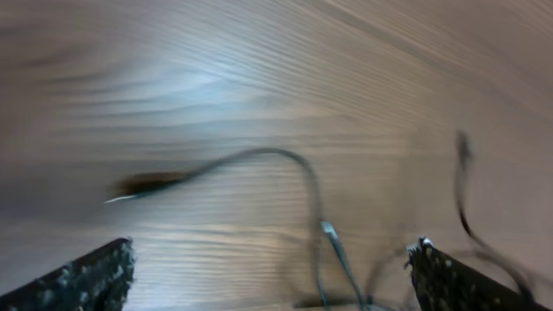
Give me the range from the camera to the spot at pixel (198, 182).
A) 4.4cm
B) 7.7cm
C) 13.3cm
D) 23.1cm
D) 23.1cm
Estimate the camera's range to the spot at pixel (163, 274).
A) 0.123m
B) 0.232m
B) 0.232m
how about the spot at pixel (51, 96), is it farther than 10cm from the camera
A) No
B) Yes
B) Yes
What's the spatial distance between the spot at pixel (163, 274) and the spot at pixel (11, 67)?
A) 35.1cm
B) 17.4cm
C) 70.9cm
B) 17.4cm
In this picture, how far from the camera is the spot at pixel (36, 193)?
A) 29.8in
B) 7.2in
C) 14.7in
B) 7.2in
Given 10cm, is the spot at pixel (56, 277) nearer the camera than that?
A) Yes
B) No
A) Yes
